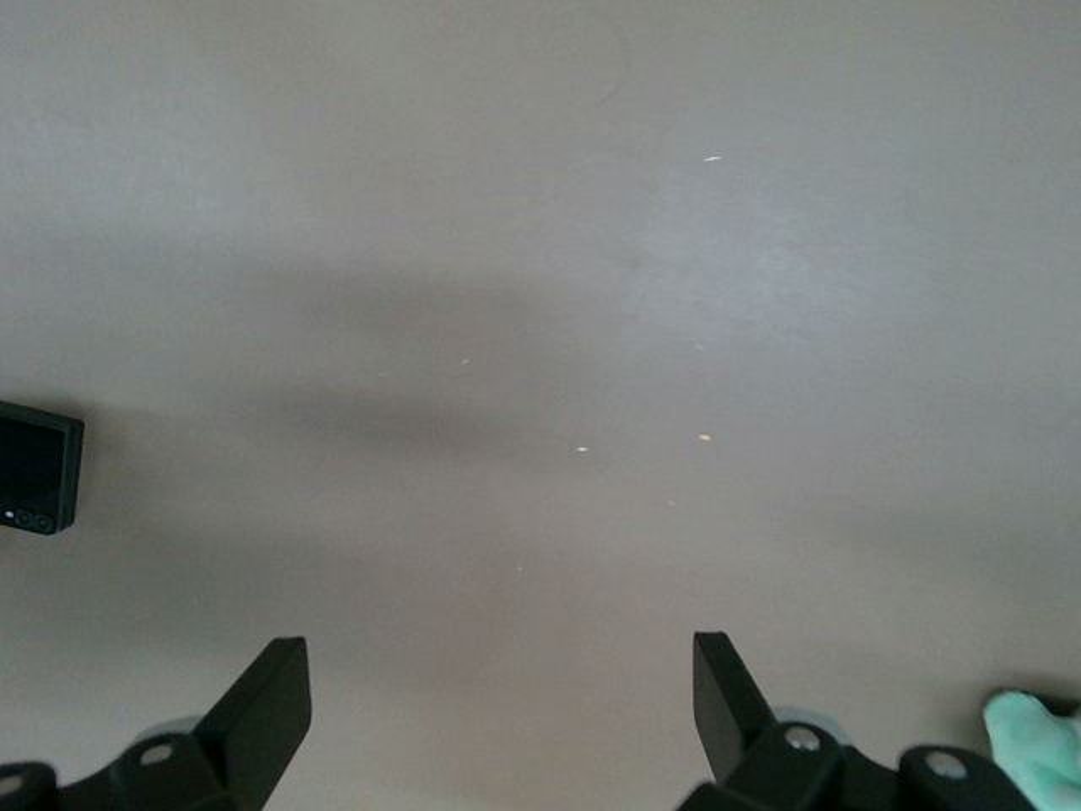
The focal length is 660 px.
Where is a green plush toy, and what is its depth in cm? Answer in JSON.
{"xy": [1034, 735], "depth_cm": 43.1}
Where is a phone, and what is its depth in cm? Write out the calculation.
Pixel: (36, 467)
Edge pixels: (42, 411), (42, 533)
Apparent span = 533 − 411 = 122 px
Real span ≈ 8.5 cm
Depth = focal length × real span / apparent span = 660 × 8.5 / 122 = 46.0 cm
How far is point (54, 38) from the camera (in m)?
0.395
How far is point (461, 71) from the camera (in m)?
0.392
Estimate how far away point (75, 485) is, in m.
0.449
